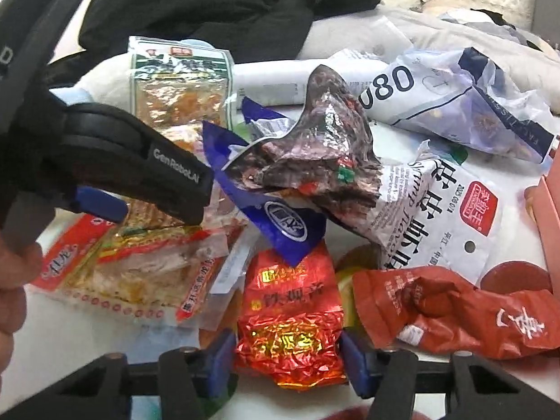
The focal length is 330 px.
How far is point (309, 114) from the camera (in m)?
0.193
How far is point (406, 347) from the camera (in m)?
0.170
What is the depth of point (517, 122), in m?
0.259
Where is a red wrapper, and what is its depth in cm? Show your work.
Location: (291, 317)
Opposite edges: (240, 318), (343, 315)
Apparent size = √((343 − 240)² + (318 − 315)²) = 103 px
Physical size ≈ 4.5 cm
Distance = focal length × physical size / apparent size = 330 × 4.5 / 103 = 14.4 cm
